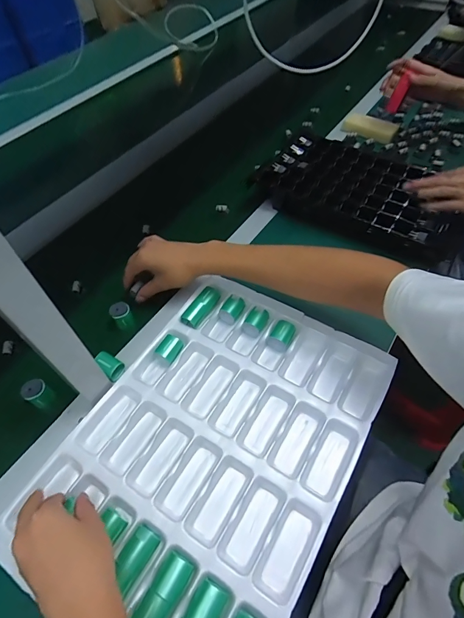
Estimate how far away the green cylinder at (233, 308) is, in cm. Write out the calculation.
Opposite edges: (239, 297), (224, 322)
Actual size ≈ 4.6 cm
Size in the image = sqrt((239 - 224)^2 + (322 - 297)^2) = 29 px
Focal length ≈ 360 px
Depth = focal length * actual size / size in the image = 360 * 4.6 / 29 = 57.1 cm
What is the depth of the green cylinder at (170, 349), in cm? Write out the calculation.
Opposite edges: (177, 336), (161, 359)
Actual size ≈ 4.0 cm
Size in the image = sqrt((177 - 161)^2 + (359 - 336)^2) = 28 px
Depth = focal length * actual size / size in the image = 360 * 4.0 / 28 = 51.4 cm
